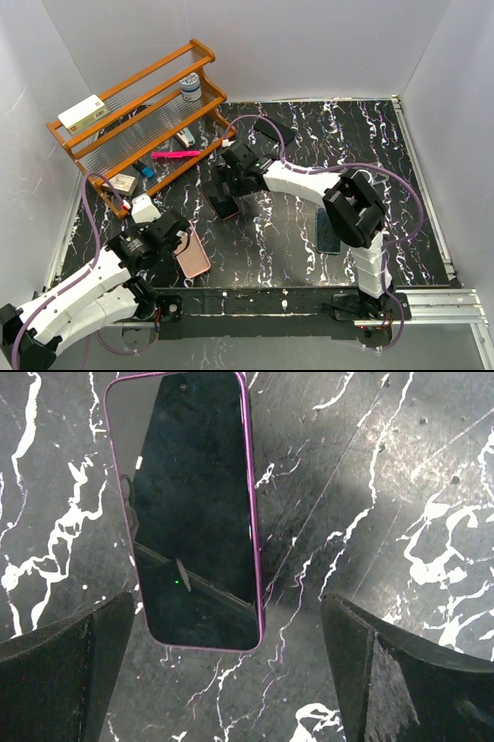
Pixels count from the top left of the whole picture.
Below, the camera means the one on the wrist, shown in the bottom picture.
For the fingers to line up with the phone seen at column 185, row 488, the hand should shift 0.8 in left.
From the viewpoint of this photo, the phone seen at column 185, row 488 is 6.5 in away.
